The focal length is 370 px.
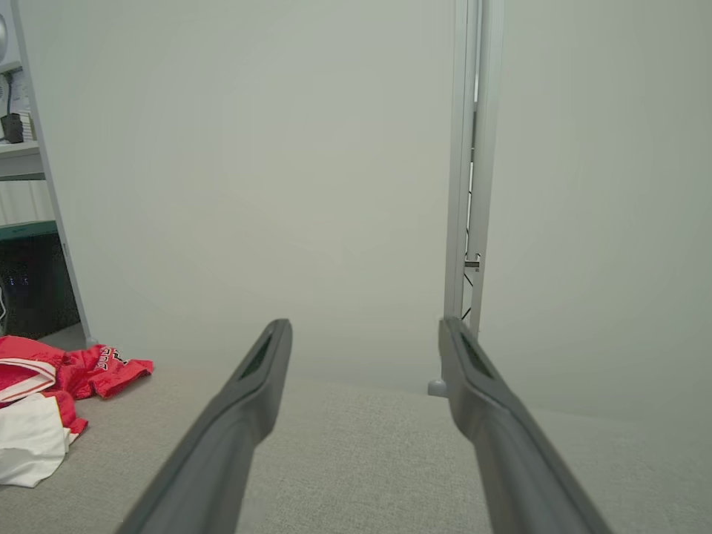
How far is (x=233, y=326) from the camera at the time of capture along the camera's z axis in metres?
0.84

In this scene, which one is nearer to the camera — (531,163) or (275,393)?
(275,393)

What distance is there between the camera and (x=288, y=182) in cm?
72.6

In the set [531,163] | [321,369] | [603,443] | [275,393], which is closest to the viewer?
[275,393]

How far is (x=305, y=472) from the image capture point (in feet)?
1.00

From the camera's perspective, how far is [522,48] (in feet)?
1.88

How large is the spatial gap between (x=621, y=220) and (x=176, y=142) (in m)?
0.84

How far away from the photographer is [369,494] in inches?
10.97

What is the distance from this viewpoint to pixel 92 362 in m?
0.49

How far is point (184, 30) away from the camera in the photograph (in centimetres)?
72.5

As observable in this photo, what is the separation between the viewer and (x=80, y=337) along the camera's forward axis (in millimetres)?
1595

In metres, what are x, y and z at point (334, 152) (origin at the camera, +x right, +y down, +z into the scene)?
(-0.039, -0.208, 0.686)

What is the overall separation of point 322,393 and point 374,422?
9.2 cm

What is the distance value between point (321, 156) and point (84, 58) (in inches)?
23.20

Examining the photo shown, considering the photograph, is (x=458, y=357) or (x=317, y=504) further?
(x=317, y=504)

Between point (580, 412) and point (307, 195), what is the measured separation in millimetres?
657

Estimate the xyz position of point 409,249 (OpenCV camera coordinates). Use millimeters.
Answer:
(98, -31, 681)

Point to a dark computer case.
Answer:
(34,285)
